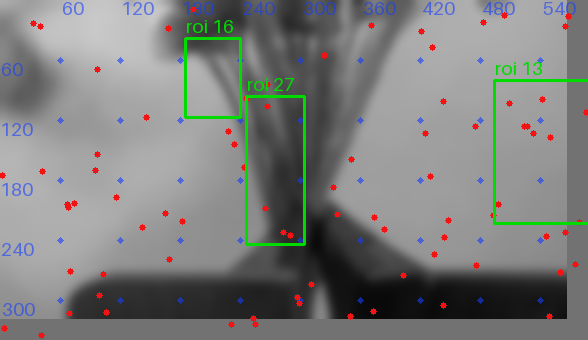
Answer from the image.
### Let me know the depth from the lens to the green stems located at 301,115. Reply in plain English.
In this image, the depth of the green stems located at 301,115 is roughly 10.5 cm.

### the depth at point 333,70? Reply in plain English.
Looking through the camera, point 333,70 is about 9.9 cm away.

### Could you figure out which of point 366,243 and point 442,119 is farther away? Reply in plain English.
Ranking point 366,243 and point 442,119 by depth, the farther comes out as point 442,119.

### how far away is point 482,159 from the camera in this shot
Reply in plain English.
Looking through the camera, point 482,159 is about 23.5 cm away.

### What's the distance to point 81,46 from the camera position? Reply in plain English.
Measured from the camera, point 81,46 is 25.5 cm away.

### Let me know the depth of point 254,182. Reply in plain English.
The z-distance from the camera to point 254,182 is 23.0 cm.

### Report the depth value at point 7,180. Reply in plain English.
Point 7,180 has a depth from the camera of 23.0 cm.

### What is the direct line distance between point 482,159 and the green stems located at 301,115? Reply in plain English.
Measured point to point, point 482,159 and the green stems located at 301,115 are 20.4 cm apart.

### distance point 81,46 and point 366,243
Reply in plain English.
Measured point to point, point 81,46 and point 366,243 are 30.2 cm apart.

